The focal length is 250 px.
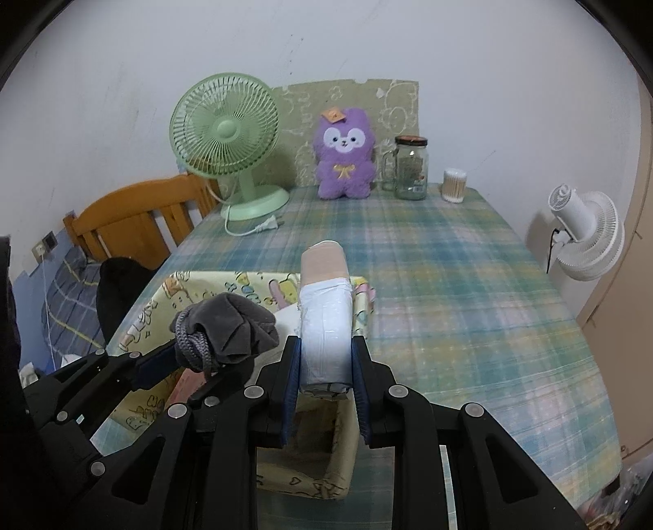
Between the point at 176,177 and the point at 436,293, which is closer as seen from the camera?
the point at 436,293

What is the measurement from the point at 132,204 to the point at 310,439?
90.6cm

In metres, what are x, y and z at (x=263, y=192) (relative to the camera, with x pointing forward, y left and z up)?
(0.582, 0.151, 0.218)

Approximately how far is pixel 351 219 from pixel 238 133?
10.53 inches

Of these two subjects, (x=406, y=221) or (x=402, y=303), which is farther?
(x=406, y=221)

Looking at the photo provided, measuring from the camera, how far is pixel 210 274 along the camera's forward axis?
0.703 feet

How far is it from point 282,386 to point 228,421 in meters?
0.024

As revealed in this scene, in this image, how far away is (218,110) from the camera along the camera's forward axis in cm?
34.2

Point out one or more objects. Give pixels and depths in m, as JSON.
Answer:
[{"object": "white-wrapped roll", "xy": [325, 322], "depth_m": 0.121}]

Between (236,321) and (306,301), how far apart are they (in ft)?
0.128

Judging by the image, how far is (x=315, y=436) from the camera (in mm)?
157

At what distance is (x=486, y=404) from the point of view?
181 millimetres

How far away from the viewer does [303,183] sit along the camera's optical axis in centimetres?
63.3

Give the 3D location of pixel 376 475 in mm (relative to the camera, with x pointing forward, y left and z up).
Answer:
(154, -41, -156)

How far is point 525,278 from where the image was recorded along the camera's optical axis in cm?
29.5

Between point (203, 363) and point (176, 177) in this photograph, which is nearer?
point (203, 363)

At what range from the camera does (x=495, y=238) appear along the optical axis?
0.379 m

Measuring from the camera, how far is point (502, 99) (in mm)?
394
